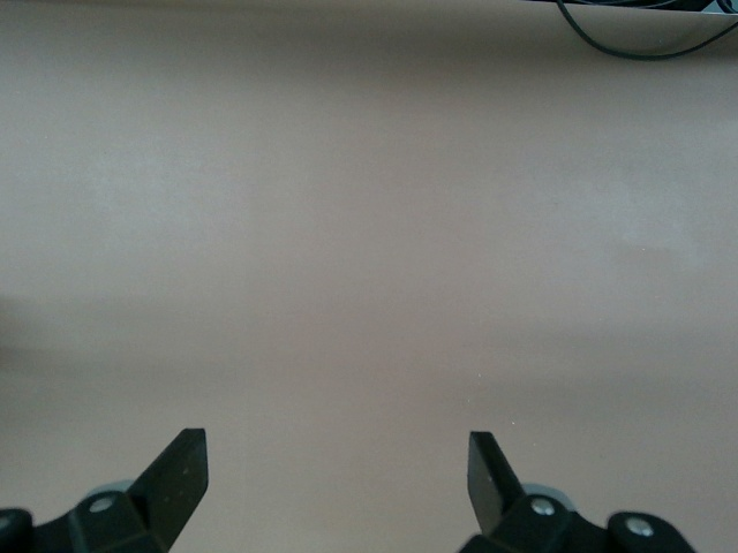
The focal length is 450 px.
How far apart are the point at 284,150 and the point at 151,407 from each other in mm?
374

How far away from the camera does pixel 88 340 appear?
57.3cm

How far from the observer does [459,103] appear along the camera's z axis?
550mm

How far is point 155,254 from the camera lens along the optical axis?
564mm

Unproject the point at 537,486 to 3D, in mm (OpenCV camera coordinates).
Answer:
(218, 274, 581)

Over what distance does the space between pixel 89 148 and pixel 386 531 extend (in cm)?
62.7

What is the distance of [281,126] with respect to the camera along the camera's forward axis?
552 millimetres

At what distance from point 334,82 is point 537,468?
560 millimetres

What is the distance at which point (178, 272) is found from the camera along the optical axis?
1.857 ft

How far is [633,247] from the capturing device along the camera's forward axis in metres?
0.563

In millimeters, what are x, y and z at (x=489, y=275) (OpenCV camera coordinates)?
(149, -3, 566)

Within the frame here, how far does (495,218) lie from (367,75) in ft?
0.780

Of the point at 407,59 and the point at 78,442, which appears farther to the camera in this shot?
the point at 78,442

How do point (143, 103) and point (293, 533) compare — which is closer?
point (143, 103)

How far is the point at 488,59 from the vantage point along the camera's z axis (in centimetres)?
54.6

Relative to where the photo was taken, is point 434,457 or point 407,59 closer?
point 407,59

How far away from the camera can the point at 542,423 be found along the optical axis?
57.9 cm
